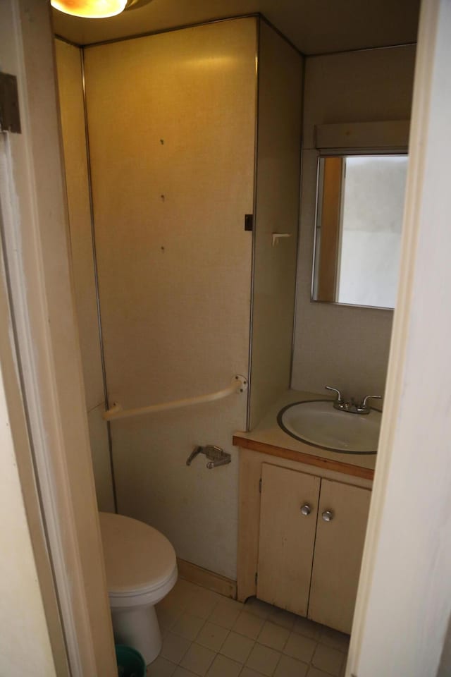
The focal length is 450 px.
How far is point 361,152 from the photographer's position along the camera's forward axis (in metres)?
1.77

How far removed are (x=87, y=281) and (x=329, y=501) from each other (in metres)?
1.30

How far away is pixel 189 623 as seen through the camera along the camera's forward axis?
1957 mm

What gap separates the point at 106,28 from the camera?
1521mm

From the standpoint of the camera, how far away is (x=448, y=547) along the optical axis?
549 millimetres

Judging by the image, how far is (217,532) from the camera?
202 centimetres

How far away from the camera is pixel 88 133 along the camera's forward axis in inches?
69.9

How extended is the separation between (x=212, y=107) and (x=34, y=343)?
1.13 m

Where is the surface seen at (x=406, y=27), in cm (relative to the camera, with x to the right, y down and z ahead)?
(60, -103, 151)

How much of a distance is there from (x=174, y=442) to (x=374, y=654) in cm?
142

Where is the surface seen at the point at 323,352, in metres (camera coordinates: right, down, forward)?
(0.44, 0.07, 2.05)

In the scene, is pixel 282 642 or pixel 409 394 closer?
pixel 409 394

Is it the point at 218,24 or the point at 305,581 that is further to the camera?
the point at 305,581

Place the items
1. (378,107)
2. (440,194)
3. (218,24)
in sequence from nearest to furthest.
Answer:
1. (440,194)
2. (218,24)
3. (378,107)

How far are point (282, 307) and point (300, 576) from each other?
3.63 feet

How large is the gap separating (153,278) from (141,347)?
1.00 ft

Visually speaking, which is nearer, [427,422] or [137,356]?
[427,422]

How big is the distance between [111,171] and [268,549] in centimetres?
165

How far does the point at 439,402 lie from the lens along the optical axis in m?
0.52

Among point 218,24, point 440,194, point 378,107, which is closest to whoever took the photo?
point 440,194

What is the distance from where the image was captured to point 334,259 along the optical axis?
1.92m

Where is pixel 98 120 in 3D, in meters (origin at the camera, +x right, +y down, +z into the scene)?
(-0.49, -0.83, 1.74)

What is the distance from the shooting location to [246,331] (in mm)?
1697
